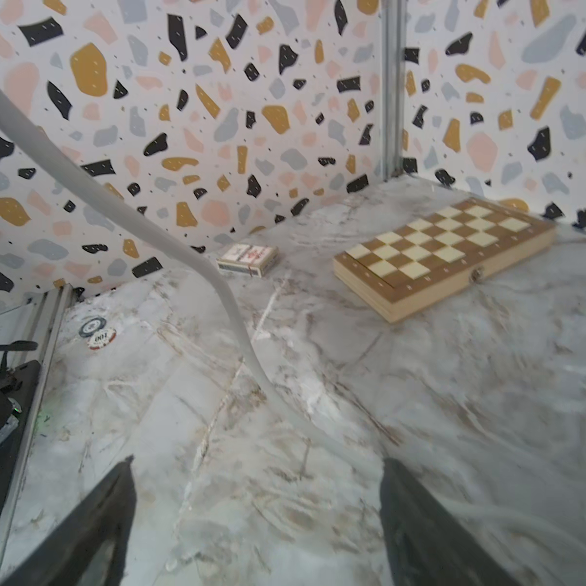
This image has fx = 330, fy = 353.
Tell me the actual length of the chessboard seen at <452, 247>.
Around 245 mm.
